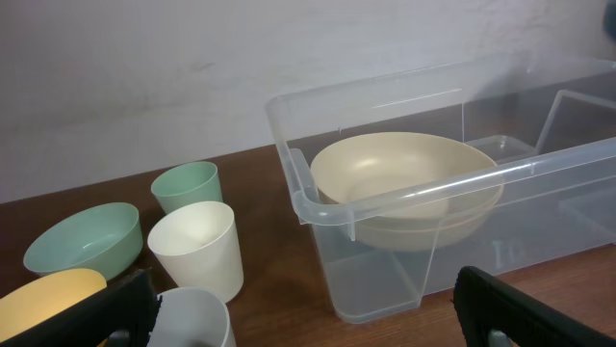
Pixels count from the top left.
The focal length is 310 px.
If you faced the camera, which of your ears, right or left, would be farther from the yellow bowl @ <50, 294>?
left
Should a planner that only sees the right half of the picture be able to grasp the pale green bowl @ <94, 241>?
no
